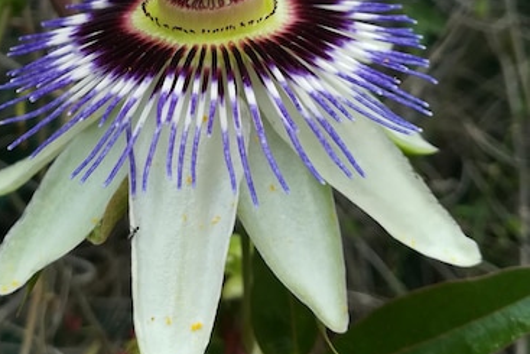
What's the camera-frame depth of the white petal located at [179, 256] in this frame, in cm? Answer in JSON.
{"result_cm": 18.8}
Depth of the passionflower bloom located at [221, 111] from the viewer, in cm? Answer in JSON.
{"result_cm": 19.9}
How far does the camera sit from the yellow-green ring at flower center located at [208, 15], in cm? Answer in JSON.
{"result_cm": 21.5}
